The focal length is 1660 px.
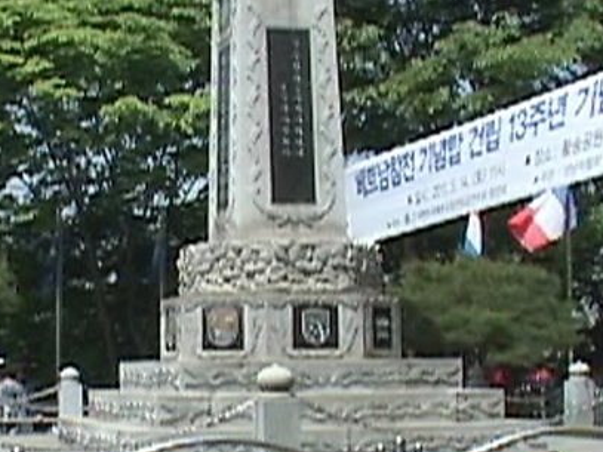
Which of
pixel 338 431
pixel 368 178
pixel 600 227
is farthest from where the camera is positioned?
pixel 600 227

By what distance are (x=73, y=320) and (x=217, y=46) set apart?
18.4 m

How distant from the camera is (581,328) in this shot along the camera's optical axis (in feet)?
98.4

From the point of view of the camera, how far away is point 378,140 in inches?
1310

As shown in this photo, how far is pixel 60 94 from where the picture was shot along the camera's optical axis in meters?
34.2

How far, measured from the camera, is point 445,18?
111ft

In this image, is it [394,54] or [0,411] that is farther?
[394,54]

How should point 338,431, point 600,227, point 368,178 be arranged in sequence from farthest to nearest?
point 600,227 > point 368,178 > point 338,431

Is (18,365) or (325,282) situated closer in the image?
(325,282)

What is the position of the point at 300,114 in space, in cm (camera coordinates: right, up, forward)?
(-2, 129, 1935)

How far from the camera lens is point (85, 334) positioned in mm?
37855

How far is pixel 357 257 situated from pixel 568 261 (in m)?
13.2

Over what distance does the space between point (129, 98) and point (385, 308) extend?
16.2 m

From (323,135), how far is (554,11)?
1490 centimetres

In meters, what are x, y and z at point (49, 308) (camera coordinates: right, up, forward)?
(-5.64, -1.86, 37.17)

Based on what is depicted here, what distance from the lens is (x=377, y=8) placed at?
33.9 m

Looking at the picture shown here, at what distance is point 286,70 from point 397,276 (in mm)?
10731

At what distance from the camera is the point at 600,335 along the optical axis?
3908 cm

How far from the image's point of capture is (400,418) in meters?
17.7

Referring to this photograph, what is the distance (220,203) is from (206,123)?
46.8 ft

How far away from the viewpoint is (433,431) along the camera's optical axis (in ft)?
56.7

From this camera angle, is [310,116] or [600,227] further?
[600,227]

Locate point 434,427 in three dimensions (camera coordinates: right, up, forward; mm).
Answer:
(1396, -2111, 17537)
